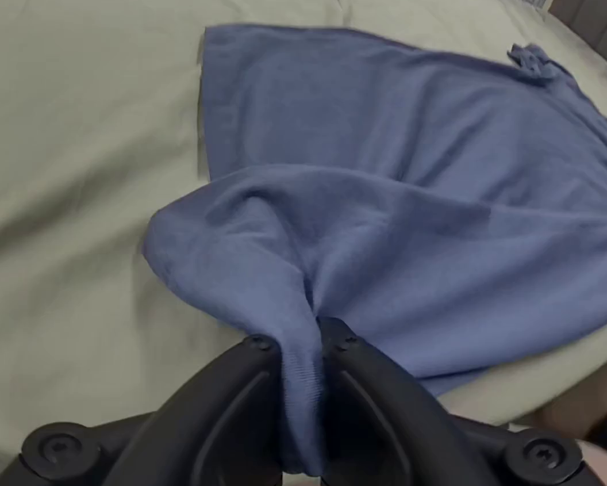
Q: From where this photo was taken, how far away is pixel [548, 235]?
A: 19 cm
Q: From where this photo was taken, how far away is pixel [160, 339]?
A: 15 cm
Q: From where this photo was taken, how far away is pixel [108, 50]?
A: 25 cm
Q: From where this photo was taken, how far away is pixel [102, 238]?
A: 17 cm
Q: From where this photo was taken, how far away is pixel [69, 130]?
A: 19 cm
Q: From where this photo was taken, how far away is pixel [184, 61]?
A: 25 cm
